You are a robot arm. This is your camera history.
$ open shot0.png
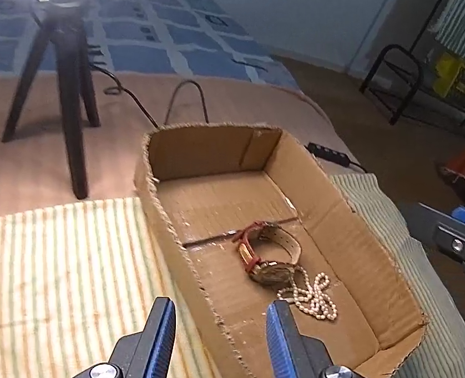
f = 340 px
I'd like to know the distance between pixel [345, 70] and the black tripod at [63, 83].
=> 209.1 cm.
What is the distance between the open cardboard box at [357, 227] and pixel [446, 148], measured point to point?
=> 197.5 cm.
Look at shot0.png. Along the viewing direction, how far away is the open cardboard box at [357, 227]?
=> 30.9 cm.
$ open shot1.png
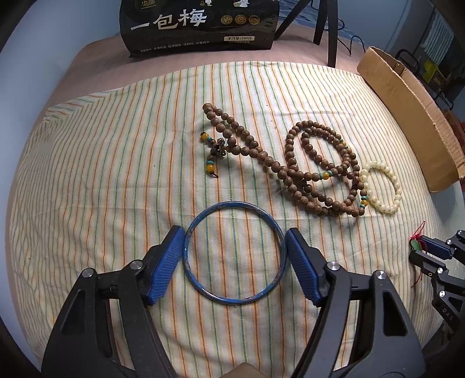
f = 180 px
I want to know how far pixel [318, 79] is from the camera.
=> 19.2 cm.
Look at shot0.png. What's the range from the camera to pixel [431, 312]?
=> 34.0 cm.
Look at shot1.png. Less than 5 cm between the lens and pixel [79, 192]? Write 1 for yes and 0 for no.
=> 0
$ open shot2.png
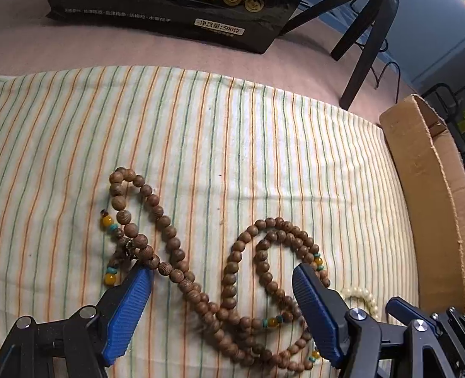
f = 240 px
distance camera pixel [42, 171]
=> 10.2 cm.
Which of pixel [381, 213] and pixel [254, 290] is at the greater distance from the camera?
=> Pixel [381, 213].
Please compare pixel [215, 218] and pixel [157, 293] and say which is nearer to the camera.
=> Pixel [157, 293].
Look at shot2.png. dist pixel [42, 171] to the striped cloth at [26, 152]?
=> 1.9 cm.
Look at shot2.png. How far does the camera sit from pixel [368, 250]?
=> 17.0 cm.
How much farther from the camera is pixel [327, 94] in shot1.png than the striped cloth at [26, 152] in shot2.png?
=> 7.9 cm.
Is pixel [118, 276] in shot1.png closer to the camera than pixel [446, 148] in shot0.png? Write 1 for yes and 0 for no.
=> 1
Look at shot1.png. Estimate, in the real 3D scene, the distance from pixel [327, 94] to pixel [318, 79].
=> 3.3 cm.
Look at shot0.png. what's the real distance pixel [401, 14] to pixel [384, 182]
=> 133.3 cm.
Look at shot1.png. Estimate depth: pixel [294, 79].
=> 18.5 cm.
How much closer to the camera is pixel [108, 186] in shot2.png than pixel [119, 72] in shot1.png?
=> 7.5 cm.
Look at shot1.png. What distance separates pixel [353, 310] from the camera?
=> 9.2 cm.
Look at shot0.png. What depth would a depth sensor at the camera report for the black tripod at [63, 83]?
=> 25.5 cm.
